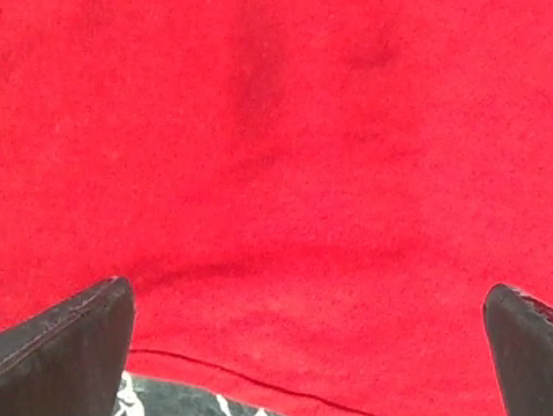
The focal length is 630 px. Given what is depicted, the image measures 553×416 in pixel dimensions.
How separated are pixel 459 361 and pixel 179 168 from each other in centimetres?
13.4

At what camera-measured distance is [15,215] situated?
0.243 meters

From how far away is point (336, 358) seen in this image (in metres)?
0.251

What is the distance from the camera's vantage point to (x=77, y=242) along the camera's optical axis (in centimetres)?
24.5

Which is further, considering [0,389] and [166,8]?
[166,8]

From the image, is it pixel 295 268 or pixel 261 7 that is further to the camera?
pixel 295 268

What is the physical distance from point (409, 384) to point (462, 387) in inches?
0.86

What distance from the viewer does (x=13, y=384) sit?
93mm

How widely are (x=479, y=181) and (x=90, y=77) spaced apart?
0.146 metres

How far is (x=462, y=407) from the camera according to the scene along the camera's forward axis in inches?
9.95

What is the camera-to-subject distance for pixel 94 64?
229 millimetres

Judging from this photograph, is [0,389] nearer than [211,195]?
Yes

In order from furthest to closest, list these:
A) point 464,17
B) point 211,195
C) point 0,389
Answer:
point 211,195 → point 464,17 → point 0,389

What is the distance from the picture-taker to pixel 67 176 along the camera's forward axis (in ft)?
0.784

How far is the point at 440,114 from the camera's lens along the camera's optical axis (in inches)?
8.90

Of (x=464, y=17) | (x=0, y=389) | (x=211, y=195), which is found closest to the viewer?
(x=0, y=389)

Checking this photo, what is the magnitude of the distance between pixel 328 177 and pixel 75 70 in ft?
0.321

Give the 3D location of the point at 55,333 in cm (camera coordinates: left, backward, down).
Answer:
(3.7, -11.0, 2.1)

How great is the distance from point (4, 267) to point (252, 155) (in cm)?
10.6

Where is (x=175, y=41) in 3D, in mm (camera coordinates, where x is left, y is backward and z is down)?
(35, -225, -58)

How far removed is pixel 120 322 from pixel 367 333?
0.128m

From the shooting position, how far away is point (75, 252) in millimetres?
246

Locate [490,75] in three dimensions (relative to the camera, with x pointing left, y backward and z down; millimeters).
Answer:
(-77, -222, -47)
